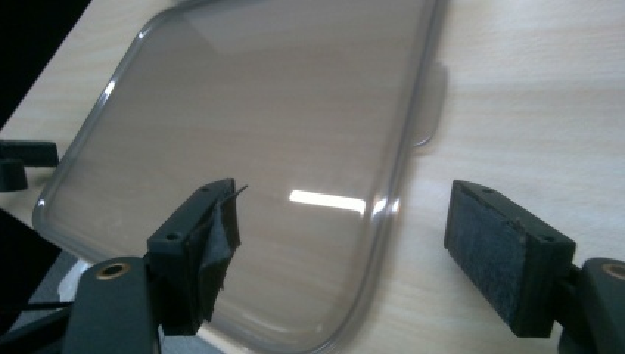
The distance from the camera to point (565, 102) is 12.2 cm.
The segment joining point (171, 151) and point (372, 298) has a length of 17.4 cm.
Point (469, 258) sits 8.0 cm from the camera.
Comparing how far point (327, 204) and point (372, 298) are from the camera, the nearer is point (372, 298).
